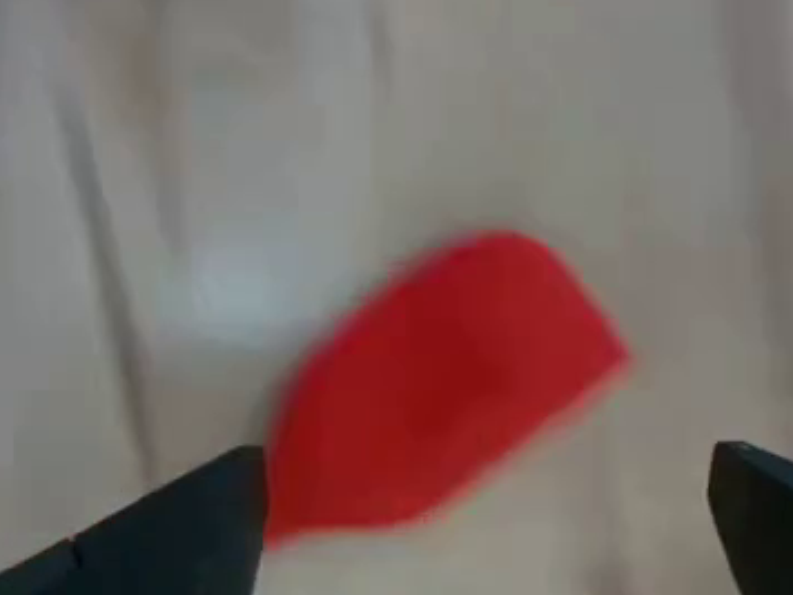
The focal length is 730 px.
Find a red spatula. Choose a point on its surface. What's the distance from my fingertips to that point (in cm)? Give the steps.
Where the fingertips would meet: pixel (506, 481), depth ≈ 10.9 cm
Red spatula: pixel (473, 350), depth ≈ 13.2 cm
Ahead = object depth - fingertip depth = 13.2 - 10.9 = 2.3 cm
Right of the fingertips ≈ -0.4 cm
Down from the fingertips ≈ -2.0 cm
Total distance = √(ahead² + right² + down²) = √(2.3² + (-0.4)² + (-2.0)²) = 3.1 cm
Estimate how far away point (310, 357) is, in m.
0.133
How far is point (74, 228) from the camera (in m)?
0.128
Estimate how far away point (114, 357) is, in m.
0.131
